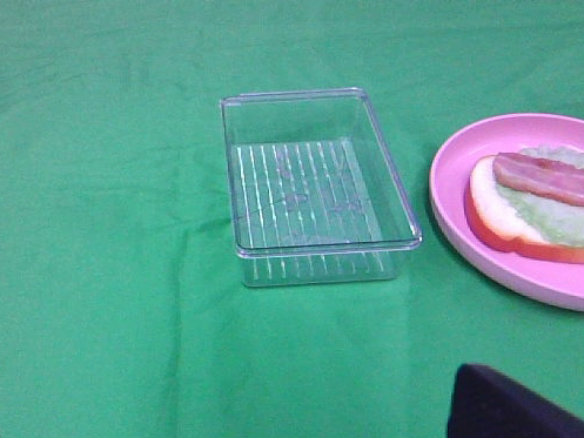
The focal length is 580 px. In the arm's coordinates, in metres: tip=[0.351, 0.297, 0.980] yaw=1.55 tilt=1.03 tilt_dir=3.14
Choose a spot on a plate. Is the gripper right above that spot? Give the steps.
Plate: at (563, 284)
Spot straight below the gripper: below the picture
Offset right in the picture ~ 0.256 m
Offset up in the picture ~ 0.205 m
Picture right, in the arm's axes = (cos(yaw), sin(yaw)) = (cos(1.55), sin(1.55)) = (0.021, 1.000)
Picture up, in the arm's axes = (-sin(yaw), cos(yaw)) = (-1.000, 0.021)
Move = offset right * picture right + offset up * picture up = 0.256 * (0.021, 1.000) + 0.205 * (-1.000, 0.021) = (-0.200, 0.260) m
Goal = tip + move = (0.351, 0.297) + (-0.200, 0.260) = (0.151, 0.557) m
Length of the move = sqrt((-0.200)**2 + 0.260**2) = 0.328 m
Lined up (within 0.02 m)? 0.328 >= 0.02, so no
